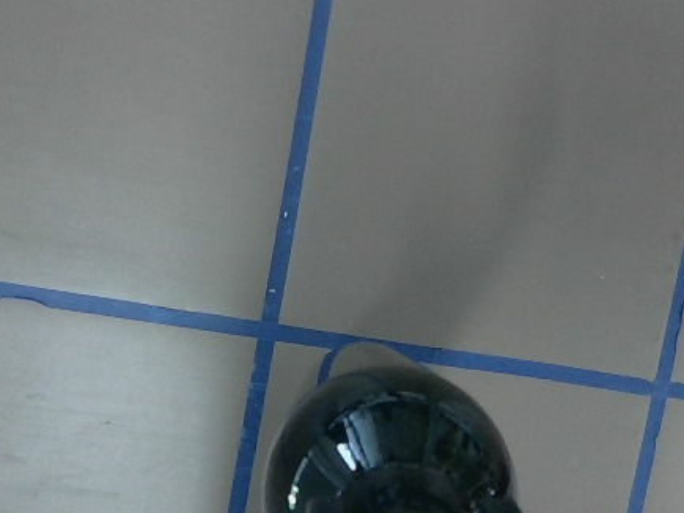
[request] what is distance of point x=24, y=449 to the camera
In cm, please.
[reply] approx. 40.6 centimetres
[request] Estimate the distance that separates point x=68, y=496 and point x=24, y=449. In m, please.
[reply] approx. 0.036 metres
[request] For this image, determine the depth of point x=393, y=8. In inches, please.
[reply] approx. 16.1 inches
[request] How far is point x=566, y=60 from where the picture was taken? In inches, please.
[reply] approx. 16.5 inches
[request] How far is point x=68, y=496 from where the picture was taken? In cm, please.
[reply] approx. 41.0 centimetres
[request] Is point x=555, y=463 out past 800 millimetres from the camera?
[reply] no
